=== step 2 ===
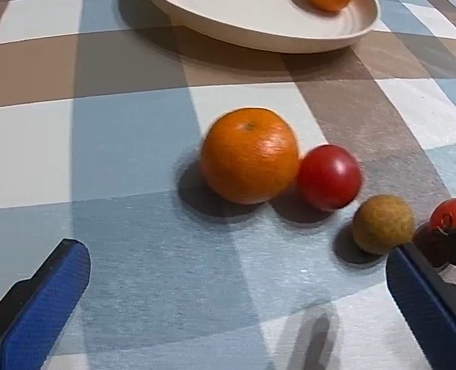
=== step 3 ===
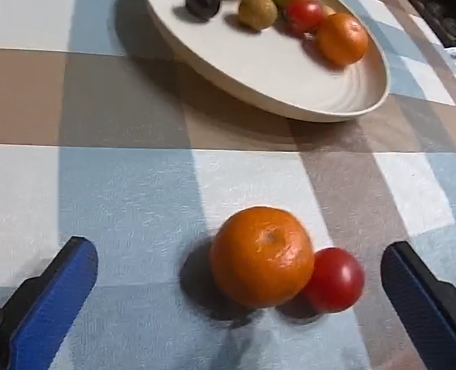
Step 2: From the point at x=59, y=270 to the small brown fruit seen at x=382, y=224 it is 14 cm.
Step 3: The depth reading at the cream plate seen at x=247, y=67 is 26 cm.
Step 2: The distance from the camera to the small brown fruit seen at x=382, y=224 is 16 cm.
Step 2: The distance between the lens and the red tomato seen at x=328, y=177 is 17 cm.
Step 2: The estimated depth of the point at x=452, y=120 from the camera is 25 cm.
